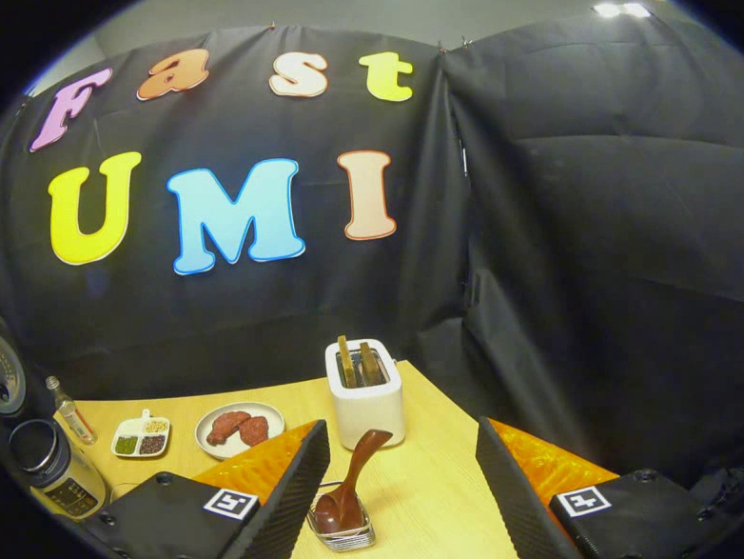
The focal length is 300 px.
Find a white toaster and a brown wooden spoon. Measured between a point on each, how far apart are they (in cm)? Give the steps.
White toaster: pixel (364, 396), depth ~ 47.4 cm
Brown wooden spoon: pixel (354, 476), depth ~ 31.4 cm
Difference in the image plane ~ 6.8 cm
Depth difference = 47.4 - 31.4 = 16.0 cm
Distance = sqrt(difference in the image plane**2 + depth difference**2) = sqrt(6.8**2 + 16.0**2) = 17.4 cm
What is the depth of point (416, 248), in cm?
102.6
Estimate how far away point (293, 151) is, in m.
0.729
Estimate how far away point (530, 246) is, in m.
0.882
